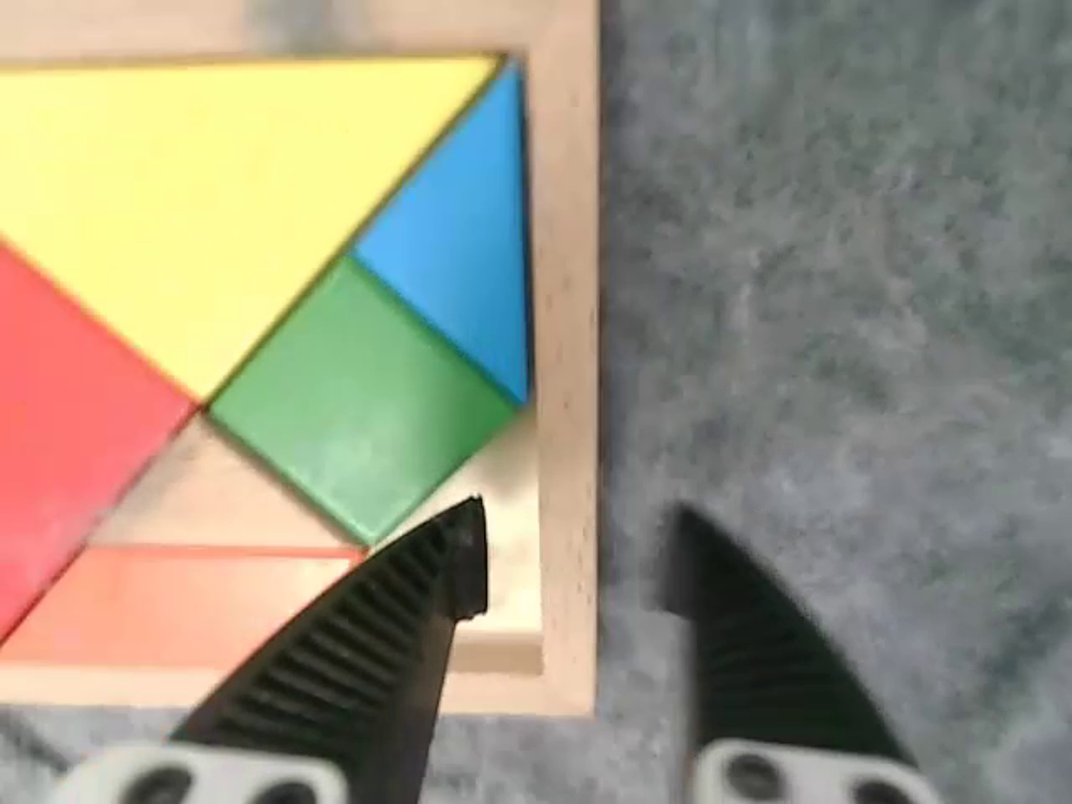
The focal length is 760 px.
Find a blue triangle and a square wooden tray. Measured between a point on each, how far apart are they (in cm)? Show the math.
Blue triangle: at (459, 237), depth ≈ 12.1 cm
Square wooden tray: at (570, 335), depth ≈ 12.3 cm
Difference across the image ≈ 2.4 cm
Depth difference = 12.3 − 12.1 = 0.2 cm
Total distance = √(difference across the image² + depth difference²) = √(2.4² + 0.2²) = 2.4 cm
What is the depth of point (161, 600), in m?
0.149
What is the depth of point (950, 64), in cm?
10.8
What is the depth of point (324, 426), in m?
0.134
